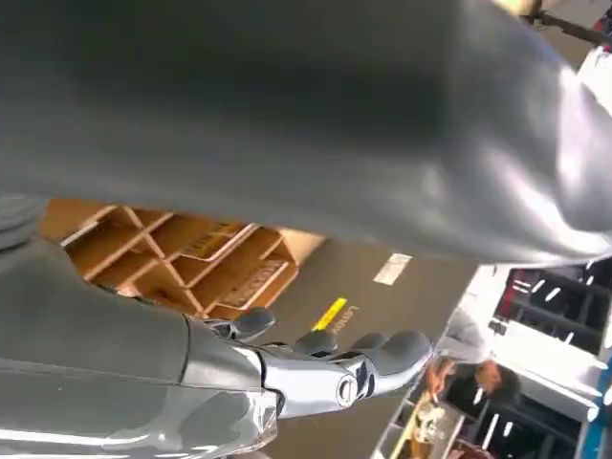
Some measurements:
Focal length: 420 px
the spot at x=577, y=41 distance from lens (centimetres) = 123.7
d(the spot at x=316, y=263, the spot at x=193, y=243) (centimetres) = 34.7
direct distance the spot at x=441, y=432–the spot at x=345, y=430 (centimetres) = 264.7
